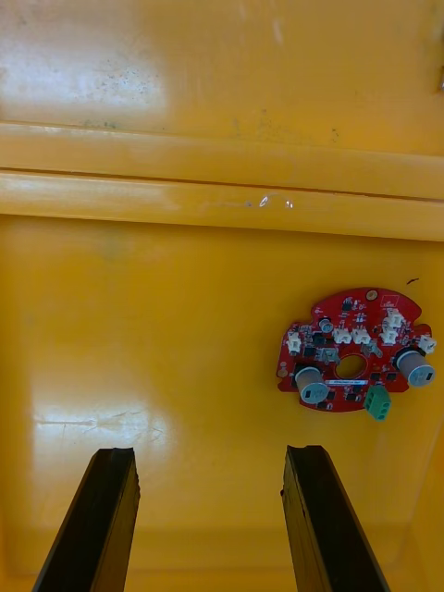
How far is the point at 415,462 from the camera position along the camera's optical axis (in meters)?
0.257

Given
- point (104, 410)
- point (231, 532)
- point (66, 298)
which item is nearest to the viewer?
point (66, 298)

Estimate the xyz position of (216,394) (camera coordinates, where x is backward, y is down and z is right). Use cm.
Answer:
(-22.9, 6.8, 0.2)

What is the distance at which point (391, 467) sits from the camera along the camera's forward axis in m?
0.257

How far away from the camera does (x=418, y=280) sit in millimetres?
216

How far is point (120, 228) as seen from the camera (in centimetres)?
19.5

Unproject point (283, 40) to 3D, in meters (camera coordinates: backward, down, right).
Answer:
(-0.175, -0.120, 0.034)

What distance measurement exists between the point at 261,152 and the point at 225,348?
125 millimetres

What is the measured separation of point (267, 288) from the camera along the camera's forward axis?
0.690 feet

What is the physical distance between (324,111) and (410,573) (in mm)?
337

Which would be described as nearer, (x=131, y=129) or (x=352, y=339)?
(x=131, y=129)

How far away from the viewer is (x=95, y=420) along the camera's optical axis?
0.749 feet

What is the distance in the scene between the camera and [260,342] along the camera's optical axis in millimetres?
220

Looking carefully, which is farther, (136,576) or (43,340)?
(136,576)

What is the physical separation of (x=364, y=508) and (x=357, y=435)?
6.8cm

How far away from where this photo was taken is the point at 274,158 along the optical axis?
0.129 metres
